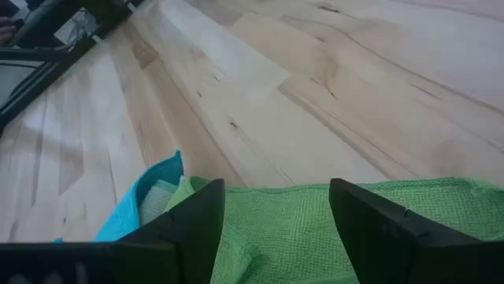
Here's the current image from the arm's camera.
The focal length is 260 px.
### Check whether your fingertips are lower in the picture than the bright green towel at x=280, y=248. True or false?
False

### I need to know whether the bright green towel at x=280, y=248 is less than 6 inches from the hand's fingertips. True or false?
True

